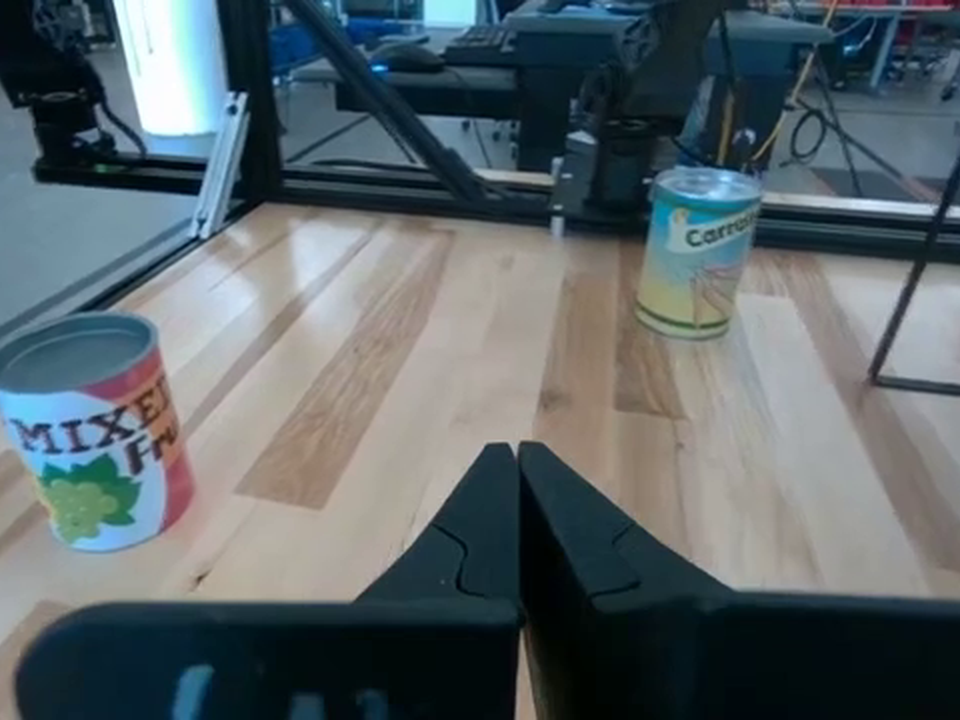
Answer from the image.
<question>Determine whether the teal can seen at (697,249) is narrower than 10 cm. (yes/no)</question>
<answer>Yes.</answer>
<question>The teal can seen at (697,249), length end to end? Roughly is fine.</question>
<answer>11 cm.</answer>
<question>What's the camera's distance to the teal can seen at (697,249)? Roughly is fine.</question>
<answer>41 cm.</answer>
